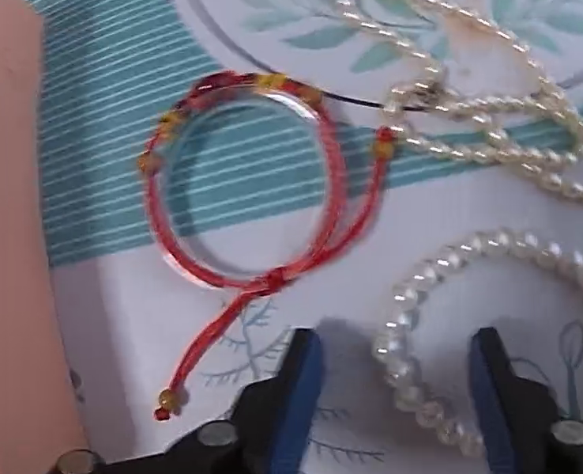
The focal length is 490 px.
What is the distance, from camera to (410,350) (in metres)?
0.13

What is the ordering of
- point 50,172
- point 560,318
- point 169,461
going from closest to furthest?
point 169,461
point 560,318
point 50,172

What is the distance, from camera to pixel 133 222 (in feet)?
0.49

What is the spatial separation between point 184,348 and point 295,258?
4.4 centimetres

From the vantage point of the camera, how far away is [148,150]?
142 millimetres

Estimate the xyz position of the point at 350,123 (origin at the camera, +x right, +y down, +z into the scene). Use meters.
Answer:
(0.017, -0.033, 0.139)

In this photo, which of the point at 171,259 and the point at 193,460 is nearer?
the point at 193,460

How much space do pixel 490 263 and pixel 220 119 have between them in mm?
92

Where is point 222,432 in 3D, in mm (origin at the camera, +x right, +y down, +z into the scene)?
(-14, 35, 82)

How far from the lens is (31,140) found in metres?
0.16

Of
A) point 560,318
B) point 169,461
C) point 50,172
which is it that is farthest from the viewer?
point 50,172

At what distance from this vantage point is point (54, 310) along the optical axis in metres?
0.15

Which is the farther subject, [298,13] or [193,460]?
[298,13]

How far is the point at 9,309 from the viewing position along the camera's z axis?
13.0cm

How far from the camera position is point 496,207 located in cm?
12.8

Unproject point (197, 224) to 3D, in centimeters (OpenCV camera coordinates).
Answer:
(-2.9, -0.4, 14.5)

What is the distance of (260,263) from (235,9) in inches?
3.39

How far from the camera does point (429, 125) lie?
0.13 meters

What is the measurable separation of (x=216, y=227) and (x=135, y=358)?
4.9 centimetres

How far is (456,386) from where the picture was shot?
12.4 cm

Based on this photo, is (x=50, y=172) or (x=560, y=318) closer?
(x=560, y=318)

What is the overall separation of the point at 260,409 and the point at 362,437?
0.168ft

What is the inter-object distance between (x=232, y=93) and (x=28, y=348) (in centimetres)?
10.0
